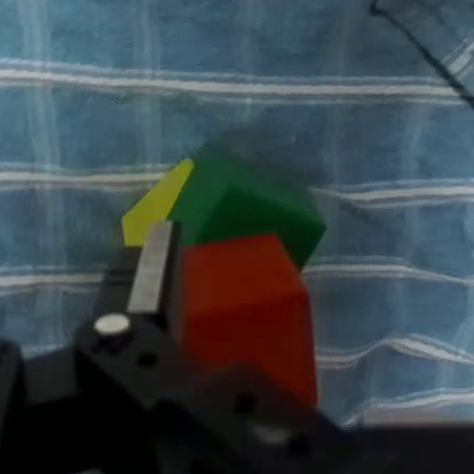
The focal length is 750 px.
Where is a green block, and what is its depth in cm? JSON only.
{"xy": [234, 202], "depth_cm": 31.1}
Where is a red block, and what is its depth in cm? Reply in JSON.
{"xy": [240, 319], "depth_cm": 25.6}
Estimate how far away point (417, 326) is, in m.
0.448
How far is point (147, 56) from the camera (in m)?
0.350
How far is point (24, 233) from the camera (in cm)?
38.2
